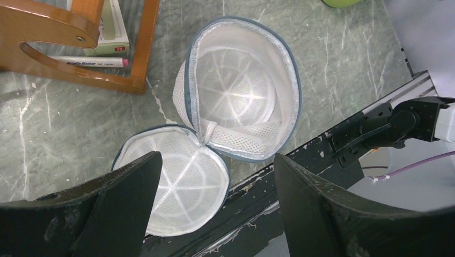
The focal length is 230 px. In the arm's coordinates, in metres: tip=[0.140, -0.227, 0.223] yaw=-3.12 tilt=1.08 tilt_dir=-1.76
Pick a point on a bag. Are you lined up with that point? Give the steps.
Bag: at (185, 201)
Going straight down, the gripper lands at: (175, 160)
Gap right in the image ≈ 0.018 m
Gap up in the image ≈ -0.054 m
Image right, in the arm's axes = (cos(yaw), sin(yaw)) = (cos(-3.12), sin(-3.12)) = (-1.000, -0.022)
Image up, in the arm's axes = (-sin(yaw), cos(yaw)) = (0.022, -1.000)
Move = gap right × image right + gap up × image up = 0.018 × (-1.000, -0.022) + (-0.054) × (0.022, -1.000) = (-0.019, 0.054) m
New position = tip + move = (0.140, -0.227) + (-0.019, 0.054) = (0.121, -0.173) m
Length of the move = √((-0.019)² + 0.054²) = 0.057 m
Lined up (within 0.02 m)? 0.057 ≥ 0.02, so no
